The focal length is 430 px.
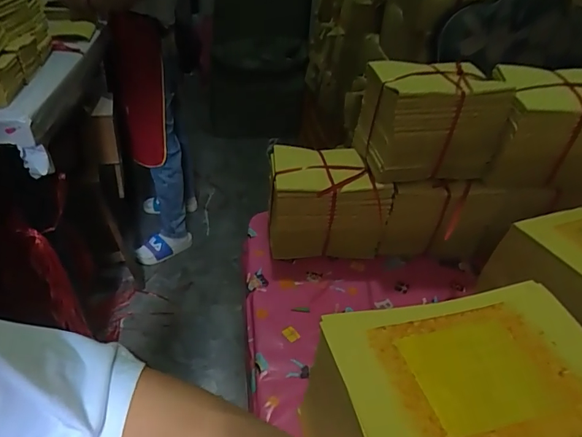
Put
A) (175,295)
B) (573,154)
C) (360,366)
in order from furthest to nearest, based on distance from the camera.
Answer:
(175,295), (573,154), (360,366)

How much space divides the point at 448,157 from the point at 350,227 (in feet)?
0.53

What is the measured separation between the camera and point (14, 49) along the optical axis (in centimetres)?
92.2

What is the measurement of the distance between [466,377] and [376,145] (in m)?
0.34

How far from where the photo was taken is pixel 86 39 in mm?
1218

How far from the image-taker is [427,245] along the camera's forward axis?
2.216 feet

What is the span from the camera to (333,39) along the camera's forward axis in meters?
1.75

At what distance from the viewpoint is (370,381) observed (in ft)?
1.16

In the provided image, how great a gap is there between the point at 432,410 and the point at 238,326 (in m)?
1.08

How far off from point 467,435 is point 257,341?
11.31 inches

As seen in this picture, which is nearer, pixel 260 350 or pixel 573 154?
pixel 260 350

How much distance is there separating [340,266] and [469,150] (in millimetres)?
239

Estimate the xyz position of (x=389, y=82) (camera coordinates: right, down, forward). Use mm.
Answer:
(125, -174, 564)

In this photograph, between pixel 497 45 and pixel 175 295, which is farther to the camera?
pixel 175 295

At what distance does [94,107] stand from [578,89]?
4.037 feet

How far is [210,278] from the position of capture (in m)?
1.61

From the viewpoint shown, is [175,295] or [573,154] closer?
[573,154]

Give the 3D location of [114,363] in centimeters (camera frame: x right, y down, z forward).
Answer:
(-12.0, 9.9, 29.0)

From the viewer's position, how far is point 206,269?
1.63m

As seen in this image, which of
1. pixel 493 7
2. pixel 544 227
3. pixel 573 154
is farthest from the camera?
pixel 493 7

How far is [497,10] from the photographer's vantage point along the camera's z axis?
1096 millimetres

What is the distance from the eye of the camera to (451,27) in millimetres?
1109

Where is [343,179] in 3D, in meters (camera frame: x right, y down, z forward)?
(0.071, -0.053, 0.603)
